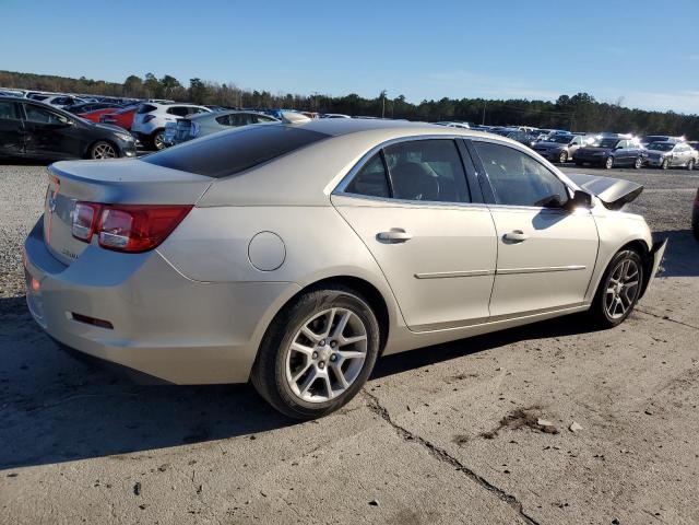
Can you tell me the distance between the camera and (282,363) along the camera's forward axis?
10.0ft

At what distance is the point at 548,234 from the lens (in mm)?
4227

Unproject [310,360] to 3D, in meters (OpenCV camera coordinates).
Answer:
(-0.21, 0.52, 3.18)

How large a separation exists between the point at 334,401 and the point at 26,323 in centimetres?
244

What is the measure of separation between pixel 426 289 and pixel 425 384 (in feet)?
2.23

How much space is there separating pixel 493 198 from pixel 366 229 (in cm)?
116

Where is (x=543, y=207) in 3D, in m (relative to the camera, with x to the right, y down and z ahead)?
(1.38, -0.39, 4.30)

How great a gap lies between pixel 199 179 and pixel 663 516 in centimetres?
265

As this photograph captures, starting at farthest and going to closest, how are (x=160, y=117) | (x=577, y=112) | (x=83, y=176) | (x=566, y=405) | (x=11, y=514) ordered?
(x=577, y=112)
(x=160, y=117)
(x=566, y=405)
(x=83, y=176)
(x=11, y=514)

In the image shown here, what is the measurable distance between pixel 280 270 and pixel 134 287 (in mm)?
664

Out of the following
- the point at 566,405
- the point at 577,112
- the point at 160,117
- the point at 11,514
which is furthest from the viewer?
the point at 577,112

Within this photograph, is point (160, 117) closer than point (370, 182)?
No

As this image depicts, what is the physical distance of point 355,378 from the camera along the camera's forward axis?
133 inches

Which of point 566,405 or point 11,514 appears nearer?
point 11,514

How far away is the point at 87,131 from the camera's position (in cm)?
1295

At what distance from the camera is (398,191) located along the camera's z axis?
3527 mm

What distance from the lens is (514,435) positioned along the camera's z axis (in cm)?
329

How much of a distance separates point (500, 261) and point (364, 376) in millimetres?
1220

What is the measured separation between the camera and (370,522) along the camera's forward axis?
2.52 m

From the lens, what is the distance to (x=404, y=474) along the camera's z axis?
9.39 ft

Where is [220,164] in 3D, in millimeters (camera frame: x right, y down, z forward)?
(-704, -532, 3273)

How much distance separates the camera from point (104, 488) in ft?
8.57
